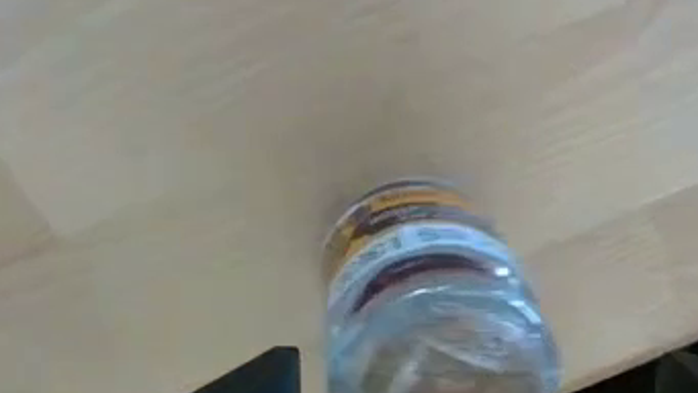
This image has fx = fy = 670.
Question: State the distance between the gripper fingertips and the yellow-banded label seen at (406, 201). Answer in a sentence.
Answer: The separation between the fingertips and the yellow-banded label seen at (406, 201) measures 4.1 centimeters.

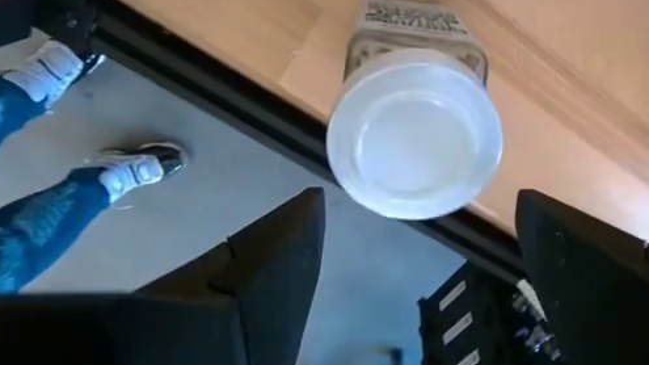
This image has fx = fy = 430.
Question: State the distance between the gripper fingertips and the small white-lidded jar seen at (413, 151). Answer in a sentence.
Answer: The separation between the fingertips and the small white-lidded jar measures 1.5 centimeters.

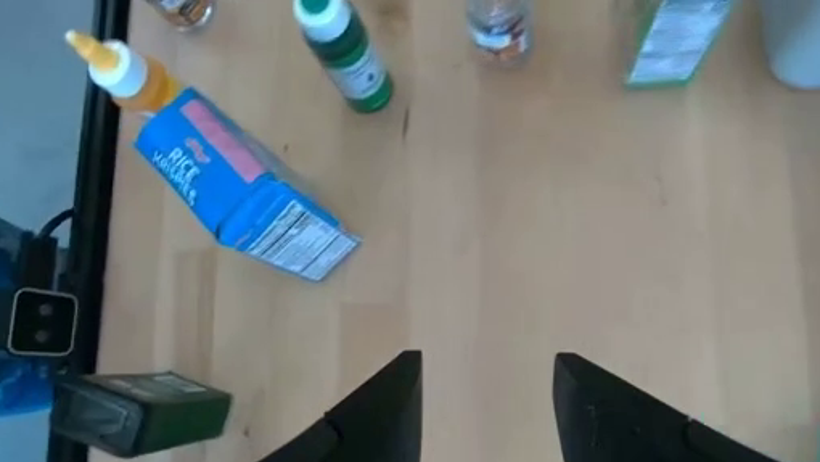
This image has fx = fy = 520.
Question: State the distance between the gripper fingertips and the blue box seen at (240, 185). Answer in a sentence.
Answer: The separation between the fingertips and the blue box seen at (240, 185) measures 17.4 centimeters.

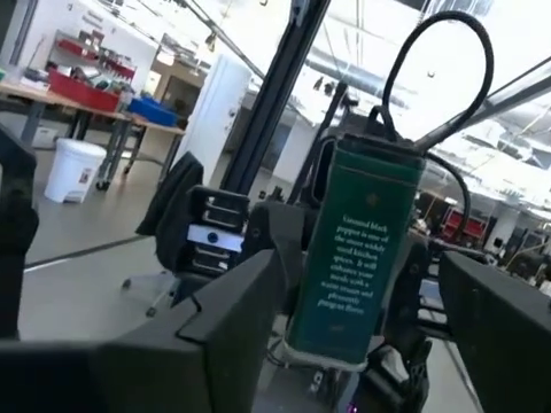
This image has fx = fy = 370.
Question: State the distance between the gripper fingertips and the dark green box seen at (356, 252). Answer in a sentence.
Answer: The separation between the fingertips and the dark green box seen at (356, 252) measures 2.2 centimeters.

